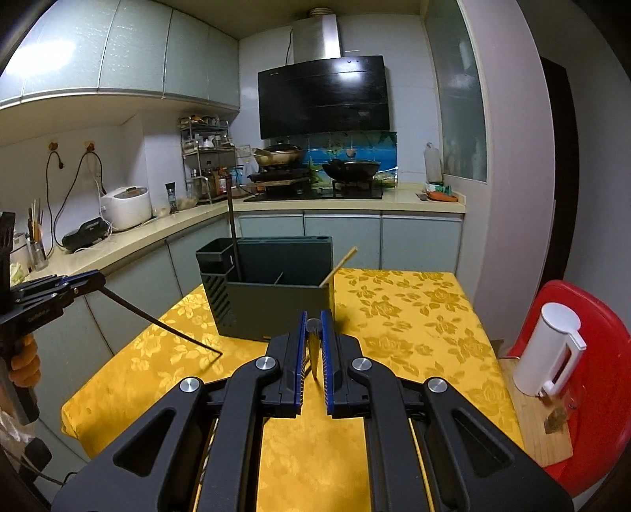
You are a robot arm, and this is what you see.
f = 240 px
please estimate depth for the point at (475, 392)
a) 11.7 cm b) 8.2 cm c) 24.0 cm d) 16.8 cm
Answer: c) 24.0 cm
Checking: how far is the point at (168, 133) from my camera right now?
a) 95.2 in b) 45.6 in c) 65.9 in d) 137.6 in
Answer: b) 45.6 in
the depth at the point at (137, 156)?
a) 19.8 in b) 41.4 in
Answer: b) 41.4 in
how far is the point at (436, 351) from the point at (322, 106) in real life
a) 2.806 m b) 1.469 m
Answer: b) 1.469 m
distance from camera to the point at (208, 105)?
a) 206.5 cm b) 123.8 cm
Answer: b) 123.8 cm
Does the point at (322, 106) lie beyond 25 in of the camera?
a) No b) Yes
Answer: b) Yes
